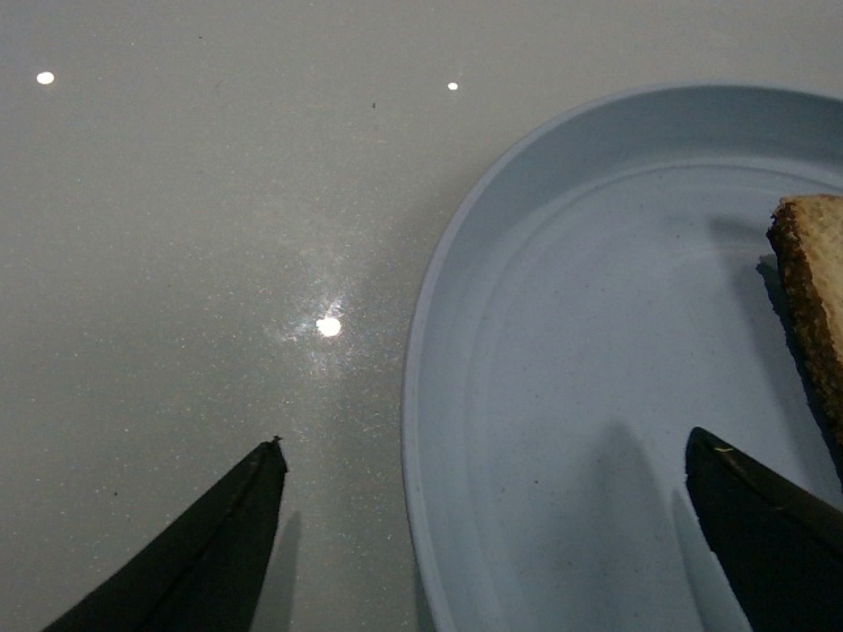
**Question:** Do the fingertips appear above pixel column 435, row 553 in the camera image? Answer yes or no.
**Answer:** yes

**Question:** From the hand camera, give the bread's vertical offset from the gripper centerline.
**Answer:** up: 2.5 centimetres

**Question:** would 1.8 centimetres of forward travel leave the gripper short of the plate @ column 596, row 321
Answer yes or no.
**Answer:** yes

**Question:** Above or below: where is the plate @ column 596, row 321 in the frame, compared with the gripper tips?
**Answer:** above

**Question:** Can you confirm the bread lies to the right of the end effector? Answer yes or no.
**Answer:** yes

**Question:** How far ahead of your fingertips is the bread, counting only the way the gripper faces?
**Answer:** 4.3 centimetres

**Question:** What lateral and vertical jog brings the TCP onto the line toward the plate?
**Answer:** right: 3.7 centimetres / up: 0.1 centimetres

